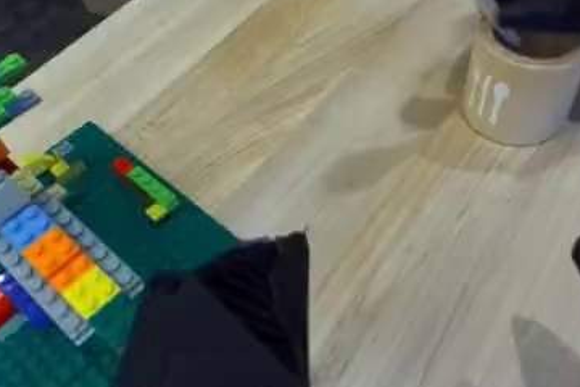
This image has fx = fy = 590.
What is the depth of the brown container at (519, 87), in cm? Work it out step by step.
Actual size ~ 5.5 cm
Opposite edges: (468, 77), (574, 95)
Size in the image = sqrt((574 - 468)**2 + (95 - 77)**2) = 108 px
Depth = focal length * actual size / size in the image = 590 * 5.5 / 108 = 30.0 cm
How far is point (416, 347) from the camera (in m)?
0.266
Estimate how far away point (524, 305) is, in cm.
27.4
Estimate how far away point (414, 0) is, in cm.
40.7
